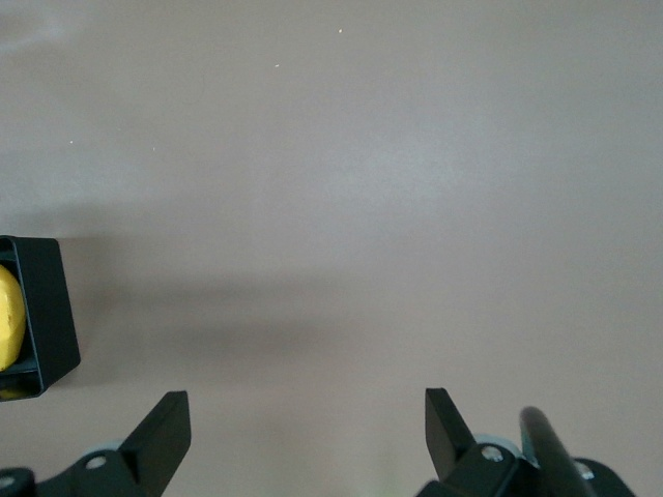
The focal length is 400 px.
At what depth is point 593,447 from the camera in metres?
0.679

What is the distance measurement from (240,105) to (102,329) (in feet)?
1.479

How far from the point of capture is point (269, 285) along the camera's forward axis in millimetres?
671

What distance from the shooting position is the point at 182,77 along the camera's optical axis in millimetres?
644

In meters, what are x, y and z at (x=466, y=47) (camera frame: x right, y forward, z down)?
(0.208, 0.625, -0.319)

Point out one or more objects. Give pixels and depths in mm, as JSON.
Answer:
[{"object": "box", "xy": [57, 300], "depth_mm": 647}]

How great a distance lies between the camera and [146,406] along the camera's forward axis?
0.698 metres

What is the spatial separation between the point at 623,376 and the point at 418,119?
0.549m

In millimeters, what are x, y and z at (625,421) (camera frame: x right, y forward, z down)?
(493, 673, 292)

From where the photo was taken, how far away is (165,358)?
0.689 metres

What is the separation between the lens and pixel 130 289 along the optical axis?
0.679 m

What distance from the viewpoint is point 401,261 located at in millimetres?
660

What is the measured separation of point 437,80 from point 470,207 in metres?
0.209

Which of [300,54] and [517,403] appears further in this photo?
[517,403]

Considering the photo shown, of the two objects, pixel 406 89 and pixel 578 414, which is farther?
pixel 578 414

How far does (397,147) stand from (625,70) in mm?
373

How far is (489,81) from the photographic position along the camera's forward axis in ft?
2.063
